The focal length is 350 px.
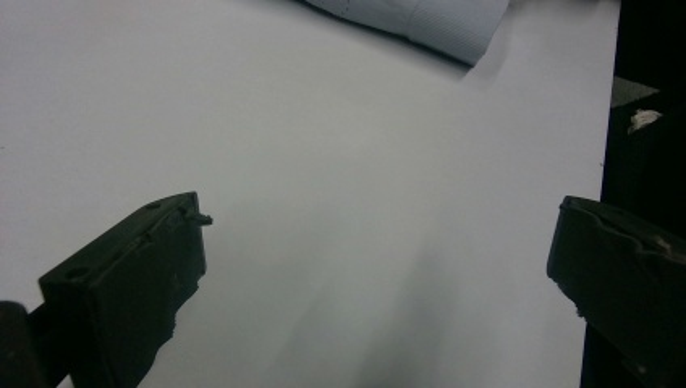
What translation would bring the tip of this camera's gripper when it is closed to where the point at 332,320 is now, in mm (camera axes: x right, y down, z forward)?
(-14, 44, 28)

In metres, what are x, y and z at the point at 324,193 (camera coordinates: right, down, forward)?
(-0.010, -0.001, 0.178)

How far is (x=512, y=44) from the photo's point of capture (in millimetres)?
282

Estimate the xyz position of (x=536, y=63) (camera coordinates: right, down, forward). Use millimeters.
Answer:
(148, -101, 268)

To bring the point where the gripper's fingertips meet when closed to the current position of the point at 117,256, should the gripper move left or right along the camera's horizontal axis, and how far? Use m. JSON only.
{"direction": "left", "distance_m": 0.050}

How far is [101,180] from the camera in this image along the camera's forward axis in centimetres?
17.0

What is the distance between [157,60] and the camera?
0.747ft

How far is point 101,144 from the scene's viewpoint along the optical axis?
0.183 metres

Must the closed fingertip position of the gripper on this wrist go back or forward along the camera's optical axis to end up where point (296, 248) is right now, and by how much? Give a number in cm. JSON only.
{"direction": "forward", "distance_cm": 4.5}

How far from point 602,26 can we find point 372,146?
0.913ft

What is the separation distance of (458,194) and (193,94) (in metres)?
0.165

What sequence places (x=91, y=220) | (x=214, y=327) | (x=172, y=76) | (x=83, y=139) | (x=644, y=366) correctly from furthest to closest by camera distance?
(x=172, y=76)
(x=83, y=139)
(x=91, y=220)
(x=214, y=327)
(x=644, y=366)

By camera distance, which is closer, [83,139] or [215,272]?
[215,272]

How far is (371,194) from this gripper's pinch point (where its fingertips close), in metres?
0.067

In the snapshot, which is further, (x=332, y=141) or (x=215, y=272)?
(x=332, y=141)

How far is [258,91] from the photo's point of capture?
8.61 inches

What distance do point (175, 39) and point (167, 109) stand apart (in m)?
0.073

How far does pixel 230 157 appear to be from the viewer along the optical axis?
0.609 feet

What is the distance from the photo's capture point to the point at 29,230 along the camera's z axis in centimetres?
15.1

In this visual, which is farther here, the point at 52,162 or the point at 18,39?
the point at 18,39

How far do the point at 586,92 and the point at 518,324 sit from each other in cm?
19.5

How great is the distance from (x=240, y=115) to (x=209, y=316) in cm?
11.6

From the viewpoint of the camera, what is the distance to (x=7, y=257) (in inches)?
5.66

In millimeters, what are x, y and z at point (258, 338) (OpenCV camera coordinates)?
(-33, 56, 135)

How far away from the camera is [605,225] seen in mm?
74

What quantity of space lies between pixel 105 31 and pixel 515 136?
28.3 centimetres

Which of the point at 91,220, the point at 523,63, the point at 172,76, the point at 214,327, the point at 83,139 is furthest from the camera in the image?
the point at 523,63
